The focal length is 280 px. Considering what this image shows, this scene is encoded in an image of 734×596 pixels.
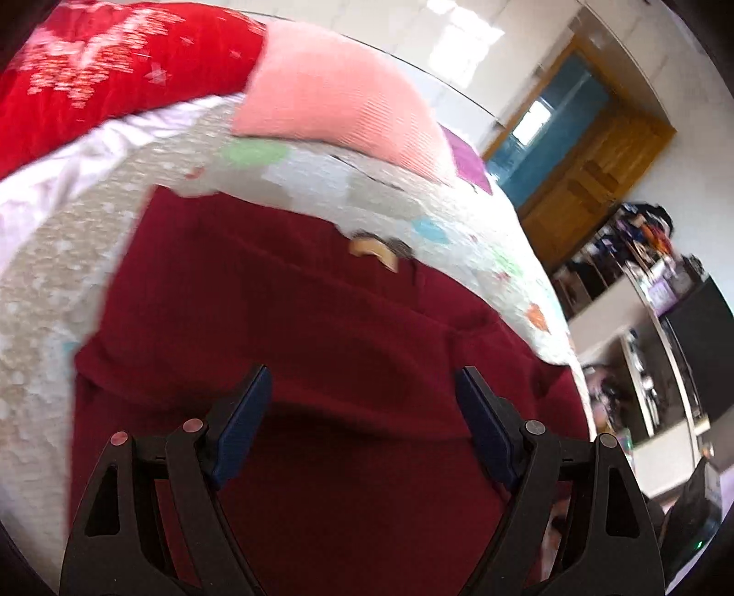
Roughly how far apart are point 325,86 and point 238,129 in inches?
5.36

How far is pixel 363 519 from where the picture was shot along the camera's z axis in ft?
0.413

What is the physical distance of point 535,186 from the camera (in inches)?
107.16

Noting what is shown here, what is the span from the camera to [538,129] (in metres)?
2.224

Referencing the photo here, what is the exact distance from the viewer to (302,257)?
0.743 ft

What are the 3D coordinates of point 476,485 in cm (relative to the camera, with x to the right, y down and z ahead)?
(8.6, 14.0, 16.9)

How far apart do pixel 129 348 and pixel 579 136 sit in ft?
12.475

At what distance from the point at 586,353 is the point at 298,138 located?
1778mm

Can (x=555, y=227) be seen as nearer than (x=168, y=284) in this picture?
No

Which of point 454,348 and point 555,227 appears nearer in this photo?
point 454,348

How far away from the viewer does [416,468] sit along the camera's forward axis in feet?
0.530

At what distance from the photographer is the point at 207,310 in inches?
6.32

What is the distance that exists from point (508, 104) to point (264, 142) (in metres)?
2.024

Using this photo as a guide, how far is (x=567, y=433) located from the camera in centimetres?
20.4

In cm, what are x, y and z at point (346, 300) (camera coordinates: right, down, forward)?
(-1.3, 0.0, 22.5)

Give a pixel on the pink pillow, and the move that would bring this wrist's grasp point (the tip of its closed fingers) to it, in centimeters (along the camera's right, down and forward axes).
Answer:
[339, 96], offset (-3.3, -32.5, 19.7)

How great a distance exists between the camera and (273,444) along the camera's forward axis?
0.134 meters

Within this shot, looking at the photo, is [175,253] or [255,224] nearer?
[175,253]
